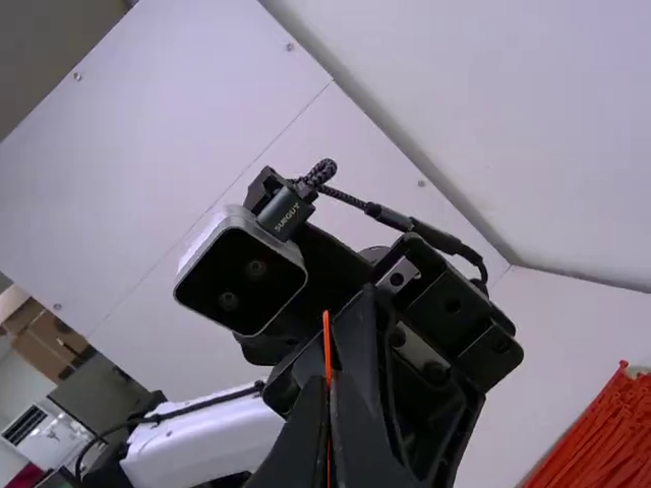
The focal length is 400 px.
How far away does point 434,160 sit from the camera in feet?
2.941

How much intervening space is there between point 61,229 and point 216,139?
14.42 inches

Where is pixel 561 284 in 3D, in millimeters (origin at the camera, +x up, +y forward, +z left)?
(-70, 780, -463)

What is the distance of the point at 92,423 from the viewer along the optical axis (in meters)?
1.469

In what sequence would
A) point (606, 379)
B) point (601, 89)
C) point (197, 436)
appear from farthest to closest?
point (606, 379)
point (601, 89)
point (197, 436)

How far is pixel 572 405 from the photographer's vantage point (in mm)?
575

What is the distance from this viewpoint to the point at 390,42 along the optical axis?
0.671m

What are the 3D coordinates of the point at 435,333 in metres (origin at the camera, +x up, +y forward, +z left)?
(-0.036, 0.169, -0.046)

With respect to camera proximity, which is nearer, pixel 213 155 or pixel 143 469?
pixel 143 469

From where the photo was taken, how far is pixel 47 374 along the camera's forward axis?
2.656 metres

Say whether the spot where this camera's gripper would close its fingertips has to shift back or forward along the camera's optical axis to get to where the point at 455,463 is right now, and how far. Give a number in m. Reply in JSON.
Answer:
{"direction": "forward", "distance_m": 0.031}

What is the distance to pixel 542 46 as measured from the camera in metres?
0.449

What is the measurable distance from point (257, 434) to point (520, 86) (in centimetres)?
52.0

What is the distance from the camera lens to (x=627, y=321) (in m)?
0.609

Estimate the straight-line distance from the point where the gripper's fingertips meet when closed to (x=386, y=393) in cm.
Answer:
3.7

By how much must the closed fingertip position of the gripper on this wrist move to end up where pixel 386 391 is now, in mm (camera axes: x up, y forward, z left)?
(-10, 31, -18)

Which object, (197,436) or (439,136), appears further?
(439,136)

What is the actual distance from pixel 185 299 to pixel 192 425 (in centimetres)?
19.7

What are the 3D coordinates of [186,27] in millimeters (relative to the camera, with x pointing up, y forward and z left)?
(452, 809, 287)

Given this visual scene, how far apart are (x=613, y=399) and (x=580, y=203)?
28.4 cm

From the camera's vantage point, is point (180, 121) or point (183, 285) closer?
point (183, 285)

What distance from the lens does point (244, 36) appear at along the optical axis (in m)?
0.828

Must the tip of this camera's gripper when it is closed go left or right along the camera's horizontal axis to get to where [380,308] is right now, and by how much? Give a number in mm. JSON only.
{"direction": "right", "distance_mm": 20}

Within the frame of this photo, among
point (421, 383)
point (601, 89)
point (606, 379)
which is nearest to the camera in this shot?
point (421, 383)

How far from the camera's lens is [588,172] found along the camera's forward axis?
54.7cm

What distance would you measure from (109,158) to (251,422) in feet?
2.376

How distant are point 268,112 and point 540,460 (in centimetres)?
78.2
